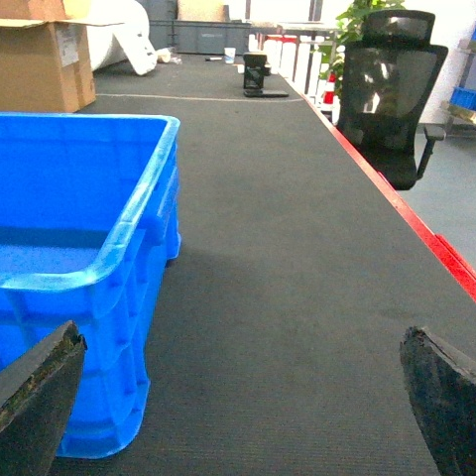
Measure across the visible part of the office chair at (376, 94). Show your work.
True size ≈ 41.3 cm
Endpoints: (341, 89), (425, 102)
Size in the image = √((425 − 341)² + (102 − 89)²) = 85 px
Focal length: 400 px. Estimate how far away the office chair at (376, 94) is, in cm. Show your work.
Depth = focal length × true size ÷ size in the image = 400 × 41.3 ÷ 85 = 194.4 cm
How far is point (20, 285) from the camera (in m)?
0.20
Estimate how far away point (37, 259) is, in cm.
49.8
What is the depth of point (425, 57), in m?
1.89
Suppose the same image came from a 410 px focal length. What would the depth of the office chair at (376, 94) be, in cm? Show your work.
Depth = focal length × true size ÷ size in the image = 410 × 41.3 ÷ 85 = 199.2 cm
